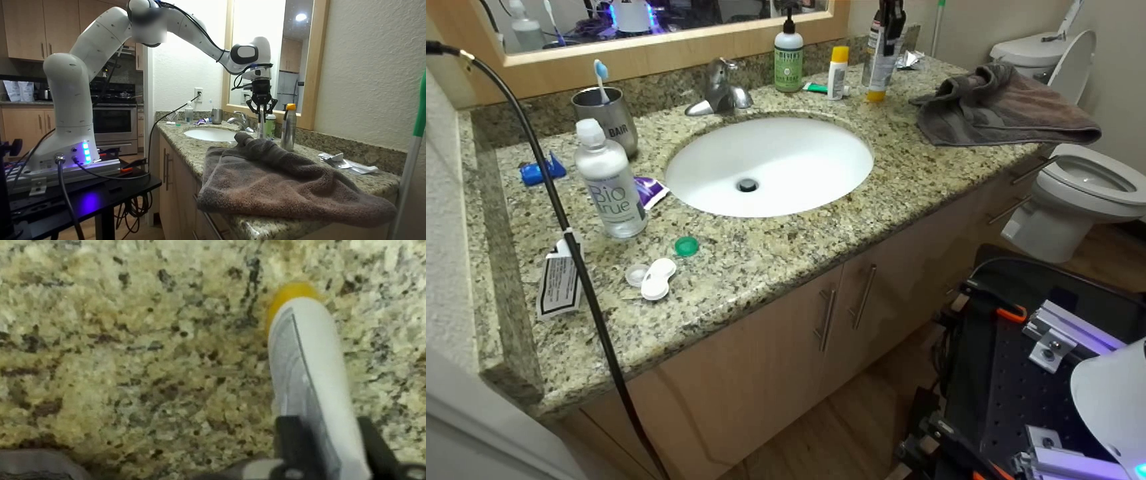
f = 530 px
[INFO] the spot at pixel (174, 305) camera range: 25 cm
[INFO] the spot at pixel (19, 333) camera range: 25 cm
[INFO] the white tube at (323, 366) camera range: 16 cm
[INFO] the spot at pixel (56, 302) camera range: 25 cm
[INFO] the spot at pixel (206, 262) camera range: 24 cm
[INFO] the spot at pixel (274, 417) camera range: 28 cm
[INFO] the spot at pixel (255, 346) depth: 26 cm
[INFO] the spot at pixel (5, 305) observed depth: 25 cm
